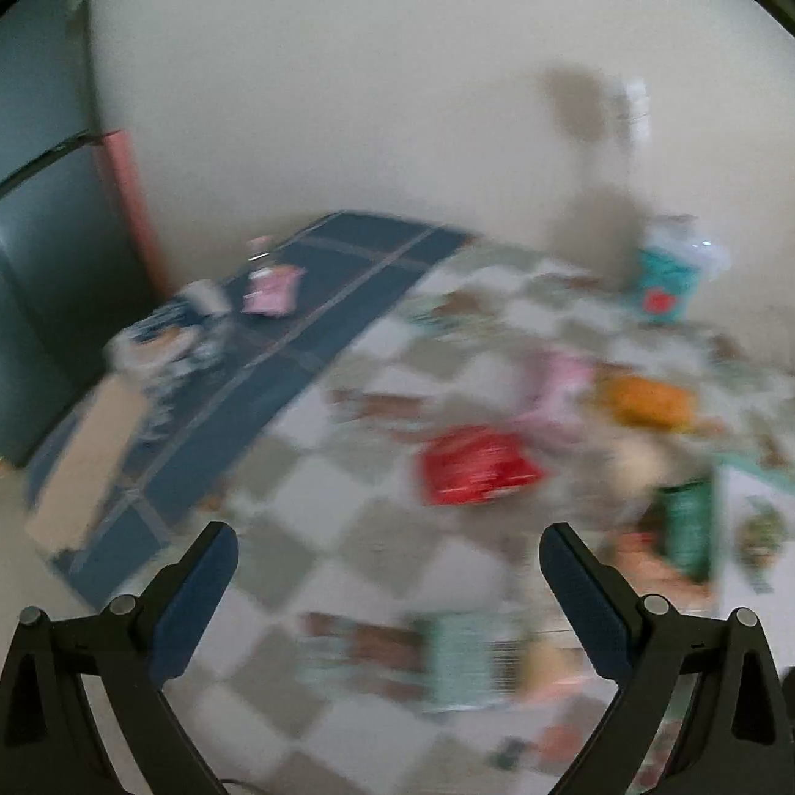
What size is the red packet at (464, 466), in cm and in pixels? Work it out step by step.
True size ≈ 7.8 cm
Opposite edges: (418, 478), (525, 452)
Apparent size = √((525 - 418)² + (478 - 452)²) = 110 px
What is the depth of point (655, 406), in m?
0.267
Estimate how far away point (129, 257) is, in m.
1.000
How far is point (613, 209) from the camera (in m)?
0.383
